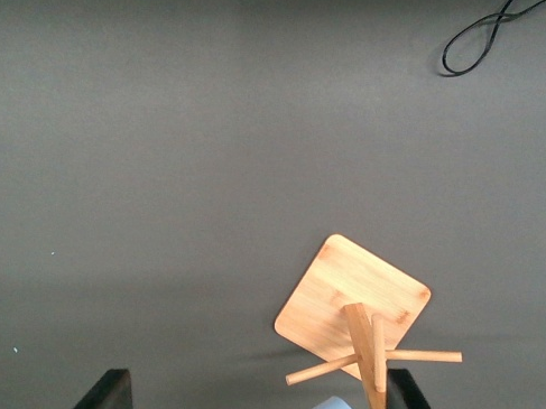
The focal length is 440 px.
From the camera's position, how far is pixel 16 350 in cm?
61.8

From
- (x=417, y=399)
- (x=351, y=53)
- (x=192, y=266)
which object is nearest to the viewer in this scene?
(x=417, y=399)

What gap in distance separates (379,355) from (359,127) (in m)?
0.310

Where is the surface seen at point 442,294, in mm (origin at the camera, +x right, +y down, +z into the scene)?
(232, 123, 583)

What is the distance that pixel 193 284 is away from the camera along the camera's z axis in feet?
1.957

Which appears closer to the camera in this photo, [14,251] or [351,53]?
[351,53]

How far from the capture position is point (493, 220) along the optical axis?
56.9cm

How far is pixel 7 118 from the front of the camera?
58.0cm

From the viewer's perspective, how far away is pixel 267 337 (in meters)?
0.601

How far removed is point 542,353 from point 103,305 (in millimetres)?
621

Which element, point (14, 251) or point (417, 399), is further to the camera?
point (14, 251)

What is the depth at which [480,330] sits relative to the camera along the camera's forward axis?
587 millimetres

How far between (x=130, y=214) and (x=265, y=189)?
185 millimetres

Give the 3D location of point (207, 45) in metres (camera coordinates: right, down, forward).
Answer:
(-0.082, -0.200, 0.559)

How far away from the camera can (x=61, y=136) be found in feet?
1.902

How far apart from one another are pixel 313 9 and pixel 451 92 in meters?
0.201

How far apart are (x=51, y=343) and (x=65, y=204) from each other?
0.206 m

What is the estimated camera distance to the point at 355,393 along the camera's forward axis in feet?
1.985

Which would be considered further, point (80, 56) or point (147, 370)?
point (147, 370)

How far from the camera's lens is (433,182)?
0.566 metres

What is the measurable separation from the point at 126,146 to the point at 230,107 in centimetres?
14.7

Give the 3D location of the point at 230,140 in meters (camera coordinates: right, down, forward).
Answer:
(-0.055, -0.082, 0.571)

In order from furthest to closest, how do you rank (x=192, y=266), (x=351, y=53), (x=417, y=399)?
(x=192, y=266)
(x=351, y=53)
(x=417, y=399)
